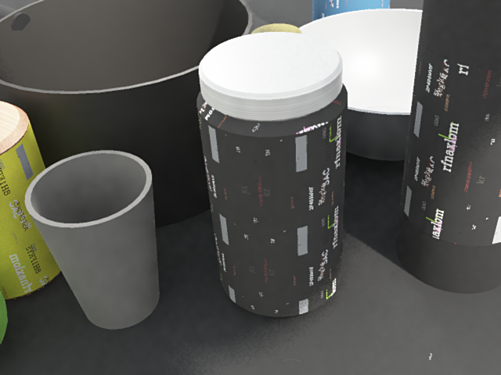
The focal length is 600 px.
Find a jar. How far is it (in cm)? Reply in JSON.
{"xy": [275, 168], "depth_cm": 28.8}
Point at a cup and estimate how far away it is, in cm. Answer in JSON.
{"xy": [106, 246], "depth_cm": 31.2}
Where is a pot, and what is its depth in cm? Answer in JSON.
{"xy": [114, 60], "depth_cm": 55.2}
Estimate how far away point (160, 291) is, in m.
0.384
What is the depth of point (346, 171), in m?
0.473
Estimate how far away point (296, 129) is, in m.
0.278
